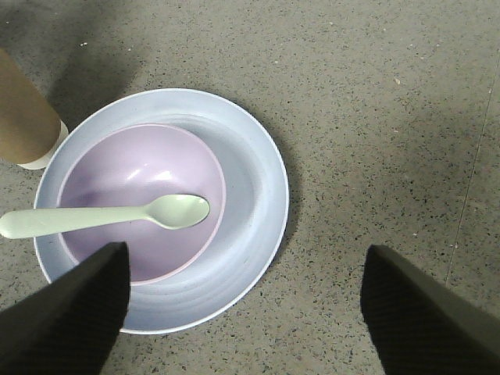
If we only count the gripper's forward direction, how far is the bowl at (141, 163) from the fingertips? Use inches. 9.5 in.
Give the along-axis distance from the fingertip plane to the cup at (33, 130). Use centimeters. 22.9 cm.
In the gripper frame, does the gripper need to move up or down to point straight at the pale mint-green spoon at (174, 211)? Down.
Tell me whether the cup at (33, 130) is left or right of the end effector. Left.
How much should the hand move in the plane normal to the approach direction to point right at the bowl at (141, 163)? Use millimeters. Left by 98 mm, down by 48 mm.
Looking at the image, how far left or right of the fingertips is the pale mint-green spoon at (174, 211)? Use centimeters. Left by 6.4 cm.
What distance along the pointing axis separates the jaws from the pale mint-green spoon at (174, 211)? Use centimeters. 20.3 cm.
